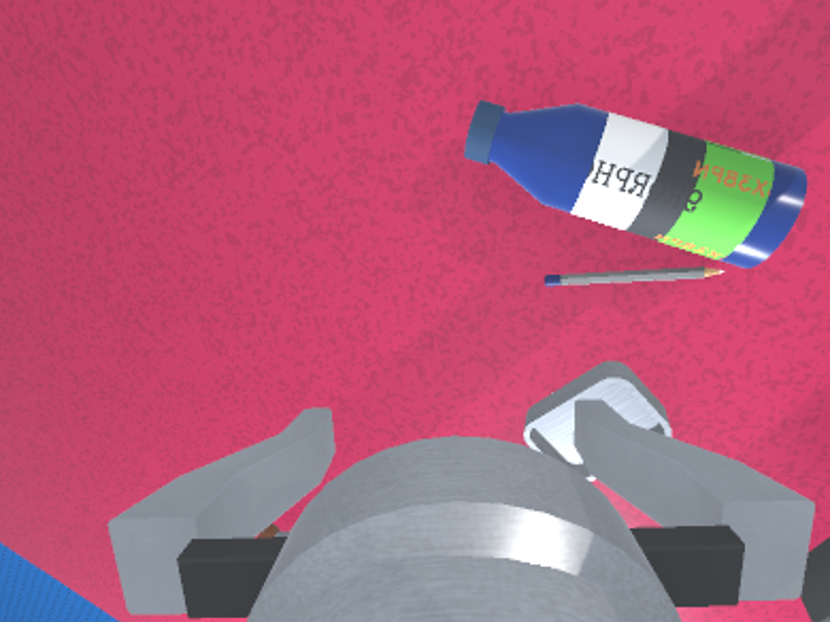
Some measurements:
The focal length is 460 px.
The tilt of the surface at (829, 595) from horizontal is 90°.
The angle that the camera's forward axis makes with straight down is 30°.
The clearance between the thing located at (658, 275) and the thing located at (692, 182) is 16 mm.
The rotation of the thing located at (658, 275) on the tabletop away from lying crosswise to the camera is 10°.
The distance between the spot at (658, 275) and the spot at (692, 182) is 75 mm.
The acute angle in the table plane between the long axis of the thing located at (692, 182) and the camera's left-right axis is 13°.
